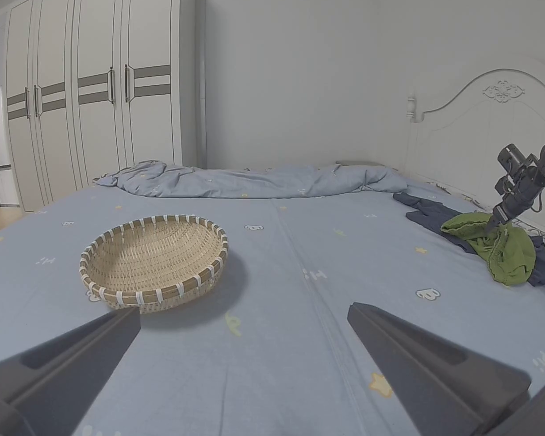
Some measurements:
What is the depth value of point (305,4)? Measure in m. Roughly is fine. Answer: 1.42 m
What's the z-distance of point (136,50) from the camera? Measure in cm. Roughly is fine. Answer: 101 cm
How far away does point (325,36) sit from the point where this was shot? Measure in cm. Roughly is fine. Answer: 155 cm
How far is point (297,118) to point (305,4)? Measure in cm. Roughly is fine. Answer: 100 cm
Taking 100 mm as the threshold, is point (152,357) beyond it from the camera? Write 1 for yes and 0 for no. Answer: 1
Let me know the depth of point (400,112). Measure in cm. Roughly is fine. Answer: 149 cm
